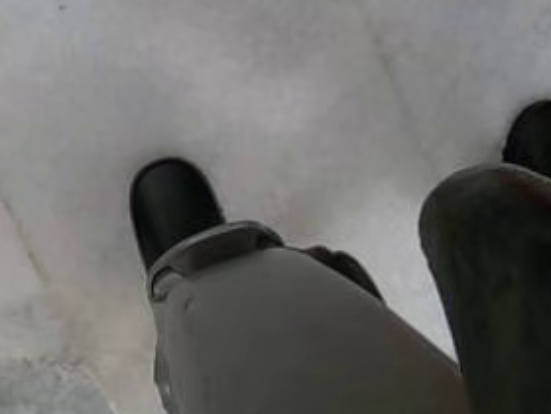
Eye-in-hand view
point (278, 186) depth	0.643 metres.
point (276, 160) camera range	0.640 metres.
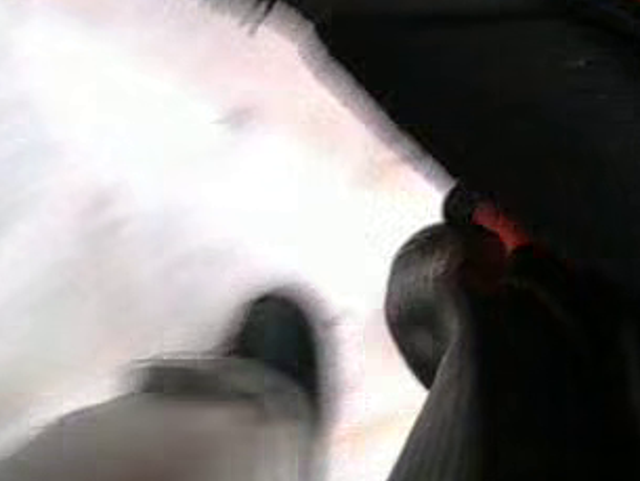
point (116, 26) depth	0.617 metres.
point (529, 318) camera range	0.068 metres.
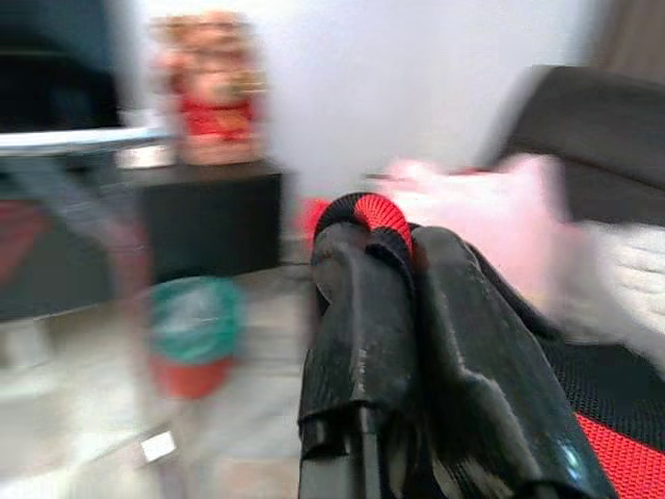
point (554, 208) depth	0.960 metres.
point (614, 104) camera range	0.894 metres.
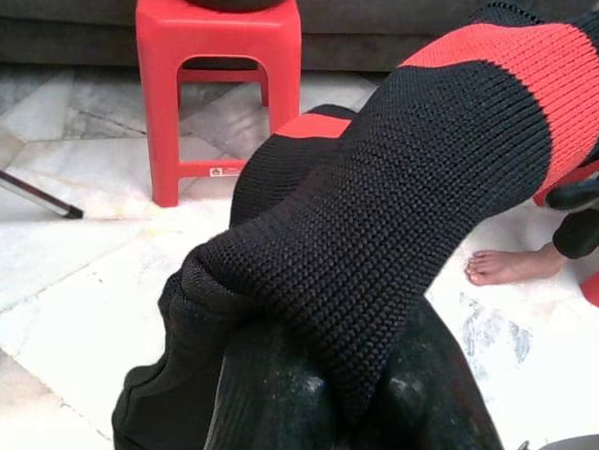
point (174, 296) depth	0.079 metres.
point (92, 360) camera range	0.761 metres.
